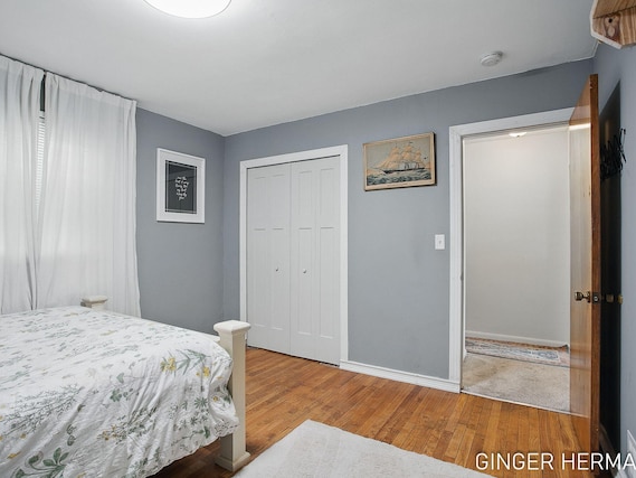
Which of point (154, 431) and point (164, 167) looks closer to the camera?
point (154, 431)

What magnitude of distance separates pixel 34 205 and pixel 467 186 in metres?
4.50

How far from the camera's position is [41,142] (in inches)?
96.8

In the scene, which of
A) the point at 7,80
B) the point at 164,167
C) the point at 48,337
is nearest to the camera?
the point at 48,337

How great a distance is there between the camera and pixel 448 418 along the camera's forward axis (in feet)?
7.86

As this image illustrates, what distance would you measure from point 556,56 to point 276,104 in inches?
83.2

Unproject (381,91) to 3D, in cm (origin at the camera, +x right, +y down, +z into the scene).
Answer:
(52, -123, 295)

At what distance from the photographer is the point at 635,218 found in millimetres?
1587

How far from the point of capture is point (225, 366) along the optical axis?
1663mm

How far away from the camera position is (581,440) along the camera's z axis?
6.57 ft

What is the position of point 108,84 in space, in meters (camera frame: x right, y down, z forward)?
(-1.65, -1.22, 2.70)

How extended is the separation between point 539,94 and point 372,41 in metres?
1.31

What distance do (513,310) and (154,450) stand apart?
4199 millimetres

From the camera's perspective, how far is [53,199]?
2.47m

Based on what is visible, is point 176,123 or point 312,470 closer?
point 312,470

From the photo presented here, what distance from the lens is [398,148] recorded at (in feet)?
10.0

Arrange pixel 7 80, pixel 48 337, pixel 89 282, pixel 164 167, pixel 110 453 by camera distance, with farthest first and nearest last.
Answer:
pixel 164 167
pixel 89 282
pixel 7 80
pixel 48 337
pixel 110 453

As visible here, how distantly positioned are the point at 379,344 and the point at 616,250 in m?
1.84

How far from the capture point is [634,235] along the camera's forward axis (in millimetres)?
1601

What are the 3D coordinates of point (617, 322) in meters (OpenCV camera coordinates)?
(1.51, 0.42, 1.84)

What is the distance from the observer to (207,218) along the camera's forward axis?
12.7ft

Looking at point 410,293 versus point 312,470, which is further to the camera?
point 410,293

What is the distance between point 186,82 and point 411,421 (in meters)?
2.95
